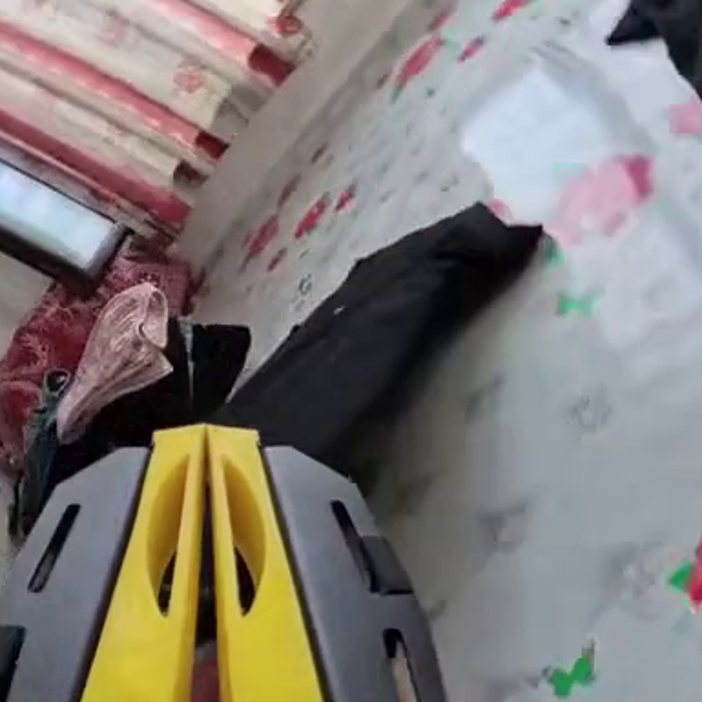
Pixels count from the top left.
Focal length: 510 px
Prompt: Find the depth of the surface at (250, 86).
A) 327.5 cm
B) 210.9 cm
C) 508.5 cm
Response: B)

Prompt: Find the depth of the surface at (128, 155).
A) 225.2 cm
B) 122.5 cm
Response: A)

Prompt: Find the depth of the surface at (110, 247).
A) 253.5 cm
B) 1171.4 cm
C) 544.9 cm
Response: A)

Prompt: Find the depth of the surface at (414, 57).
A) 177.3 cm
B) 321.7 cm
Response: A)

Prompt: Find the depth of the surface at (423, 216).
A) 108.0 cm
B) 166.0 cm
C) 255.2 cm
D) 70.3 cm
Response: A)

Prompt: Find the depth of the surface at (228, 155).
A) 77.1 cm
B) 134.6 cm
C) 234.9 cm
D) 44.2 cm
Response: C)

